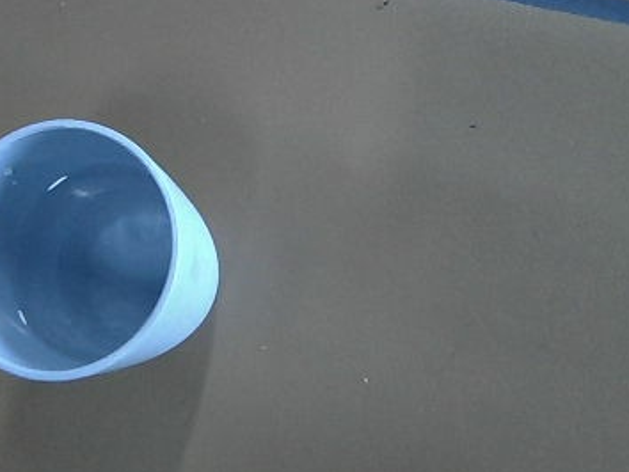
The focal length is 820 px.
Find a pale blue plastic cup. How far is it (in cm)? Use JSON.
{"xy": [77, 261], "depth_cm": 33.0}
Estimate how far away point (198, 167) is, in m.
0.351
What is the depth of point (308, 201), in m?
0.340
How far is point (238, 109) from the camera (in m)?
0.352
